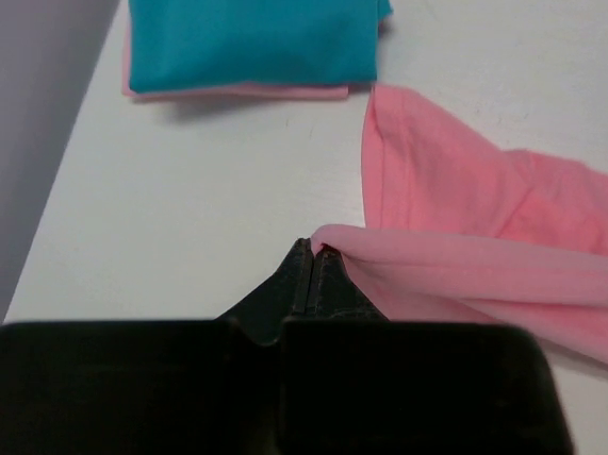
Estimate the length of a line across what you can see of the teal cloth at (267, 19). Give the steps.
Real size ≈ 20.1 cm
Edges: (131, 19), (379, 19)
Size in pixels = 379 - 131 = 248 px
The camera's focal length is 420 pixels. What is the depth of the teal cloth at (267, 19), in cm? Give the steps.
Depth = focal length * real size / size in pixels = 420 * 20.1 / 248 = 34.0 cm
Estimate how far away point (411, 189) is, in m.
0.336
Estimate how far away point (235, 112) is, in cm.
38.8
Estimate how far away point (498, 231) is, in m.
0.305
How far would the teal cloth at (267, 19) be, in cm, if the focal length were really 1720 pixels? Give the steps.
Depth = focal length * real size / size in pixels = 1720 * 20.1 / 248 = 139.4 cm
